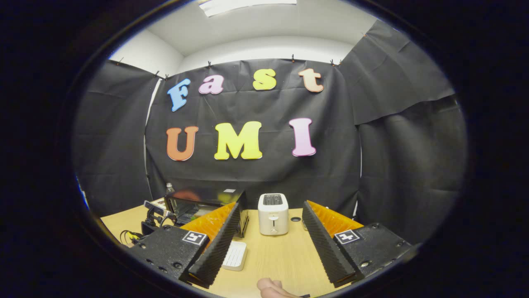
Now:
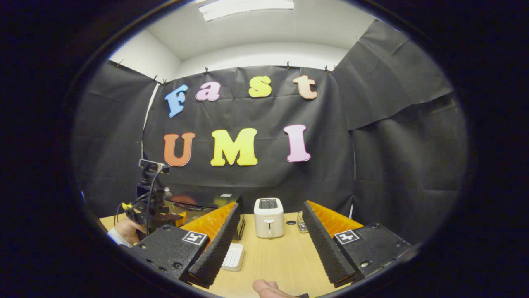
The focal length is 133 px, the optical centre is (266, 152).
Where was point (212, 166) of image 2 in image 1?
[215, 160]
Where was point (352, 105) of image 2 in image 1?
[359, 99]
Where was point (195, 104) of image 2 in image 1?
[198, 97]
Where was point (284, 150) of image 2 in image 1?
[289, 143]
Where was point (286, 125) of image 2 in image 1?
[291, 118]
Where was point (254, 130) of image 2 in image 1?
[259, 124]
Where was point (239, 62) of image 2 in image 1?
[242, 56]
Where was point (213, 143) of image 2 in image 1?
[217, 137]
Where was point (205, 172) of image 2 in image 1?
[208, 166]
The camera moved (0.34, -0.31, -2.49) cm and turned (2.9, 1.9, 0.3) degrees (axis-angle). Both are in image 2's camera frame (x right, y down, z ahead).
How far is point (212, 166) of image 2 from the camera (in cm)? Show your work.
Match in image 1: (215, 160)
Lens distortion: small
Corrected for the turn = (215, 160) rotated by (-2.9, -1.9, -0.3) degrees = (210, 167)
Shift in x = 210 - 212 = -2 px, too small to triangulate
Depth ≈ 93.8 cm
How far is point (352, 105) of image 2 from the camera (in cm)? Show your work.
Match in image 1: (359, 99)
Lens distortion: too large to triangulate
Depth ≈ 84.0 cm
